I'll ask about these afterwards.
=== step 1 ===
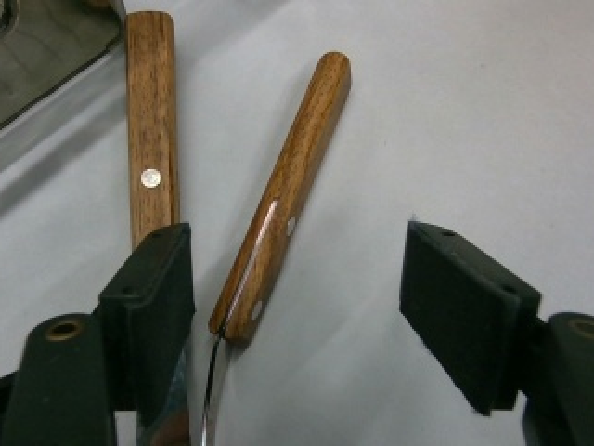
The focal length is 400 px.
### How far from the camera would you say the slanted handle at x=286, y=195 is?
around 11.9 centimeters

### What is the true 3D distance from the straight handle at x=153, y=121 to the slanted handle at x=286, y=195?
around 4.8 centimeters

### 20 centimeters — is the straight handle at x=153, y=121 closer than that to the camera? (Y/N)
Y

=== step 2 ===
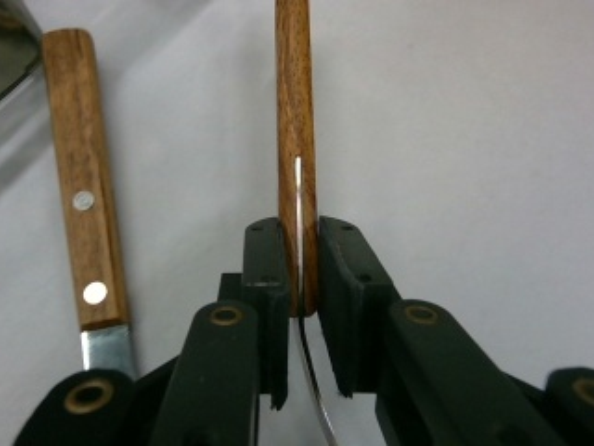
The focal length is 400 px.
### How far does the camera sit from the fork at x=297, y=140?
around 9.6 centimeters

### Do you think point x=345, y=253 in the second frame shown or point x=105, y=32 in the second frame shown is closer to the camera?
point x=345, y=253 in the second frame shown

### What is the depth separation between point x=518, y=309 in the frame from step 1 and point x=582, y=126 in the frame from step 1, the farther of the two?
around 9.4 centimeters

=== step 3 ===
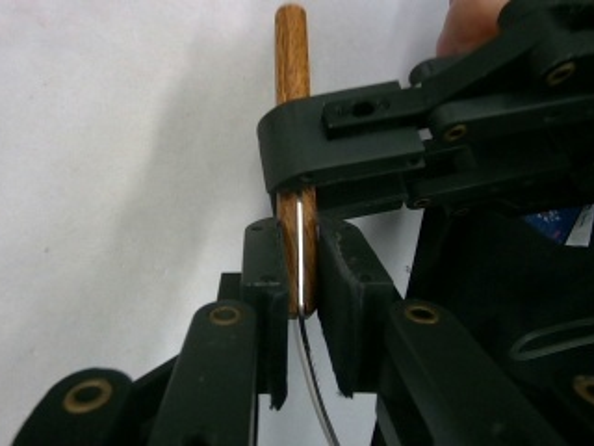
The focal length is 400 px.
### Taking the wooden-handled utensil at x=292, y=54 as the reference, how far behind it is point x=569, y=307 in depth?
around 13.5 centimeters

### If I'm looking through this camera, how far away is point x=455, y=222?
around 21.2 centimeters

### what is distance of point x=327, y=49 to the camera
around 20.4 centimeters

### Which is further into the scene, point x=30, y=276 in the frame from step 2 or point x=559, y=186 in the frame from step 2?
point x=559, y=186 in the frame from step 2

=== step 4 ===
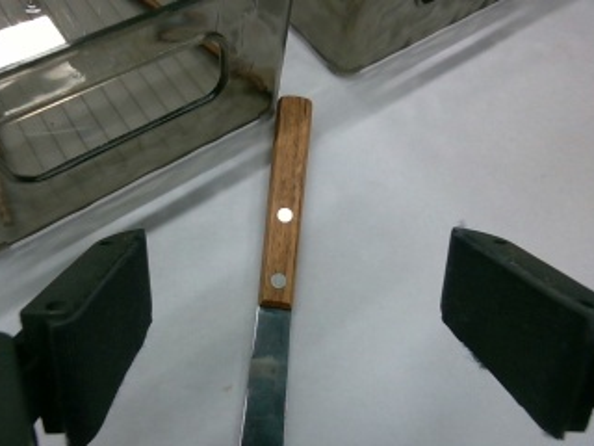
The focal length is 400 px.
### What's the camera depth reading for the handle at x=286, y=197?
around 16.8 centimeters

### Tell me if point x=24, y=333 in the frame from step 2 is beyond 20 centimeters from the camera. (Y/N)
N

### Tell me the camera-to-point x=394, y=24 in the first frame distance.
around 16.4 centimeters

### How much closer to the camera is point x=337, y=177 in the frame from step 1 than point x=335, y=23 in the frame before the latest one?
7.1 centimeters

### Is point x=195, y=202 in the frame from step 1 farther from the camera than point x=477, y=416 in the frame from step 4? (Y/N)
N

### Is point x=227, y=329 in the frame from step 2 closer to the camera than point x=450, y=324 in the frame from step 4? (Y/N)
Y

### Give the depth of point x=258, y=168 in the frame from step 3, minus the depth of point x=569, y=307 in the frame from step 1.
3.9 centimeters

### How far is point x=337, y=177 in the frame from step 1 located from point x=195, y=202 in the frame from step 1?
around 4.8 centimeters

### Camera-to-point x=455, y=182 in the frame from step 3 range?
around 13.4 centimeters

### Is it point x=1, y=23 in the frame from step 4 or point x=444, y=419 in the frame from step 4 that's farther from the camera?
point x=1, y=23 in the frame from step 4

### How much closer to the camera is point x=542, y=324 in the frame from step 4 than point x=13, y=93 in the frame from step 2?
5.9 centimeters

